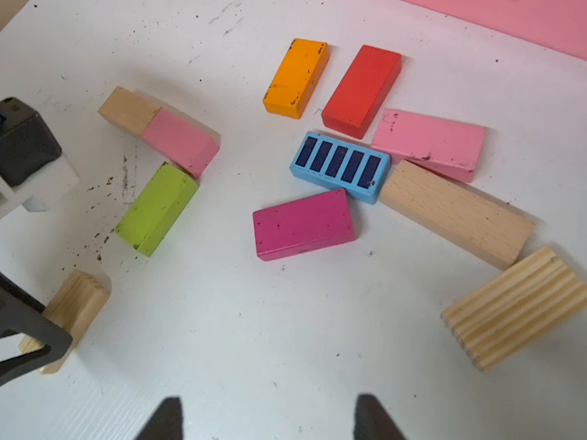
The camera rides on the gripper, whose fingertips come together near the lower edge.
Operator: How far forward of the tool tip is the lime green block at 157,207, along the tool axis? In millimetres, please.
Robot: 176 millimetres
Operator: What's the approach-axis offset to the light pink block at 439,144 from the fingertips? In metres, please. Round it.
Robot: 0.16 metres
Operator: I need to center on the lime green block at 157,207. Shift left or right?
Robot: left
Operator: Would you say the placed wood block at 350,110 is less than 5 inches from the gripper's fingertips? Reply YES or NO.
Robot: NO
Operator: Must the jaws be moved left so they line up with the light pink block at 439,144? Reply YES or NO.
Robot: NO
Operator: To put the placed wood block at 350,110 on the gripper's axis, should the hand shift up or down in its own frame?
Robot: up
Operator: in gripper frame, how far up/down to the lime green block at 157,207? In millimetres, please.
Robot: down 30 millimetres
